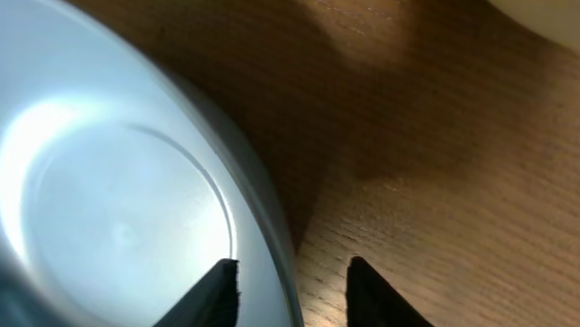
[INFO] the point at (445, 310) / the point at (163, 64) distance (centimeters): 14.3
[INFO] line length the point at (565, 86) to the point at (535, 179) (centimeters): 3.2
[INFO] the point at (157, 158) → the point at (47, 250) length (centimeters): 7.2
[INFO] measured depth of the point at (163, 64) (centimeters): 12.7
[INFO] the point at (157, 158) camera distance (centimeters): 13.1
[INFO] lens-to-point at (535, 179) distance (centimeters): 11.4
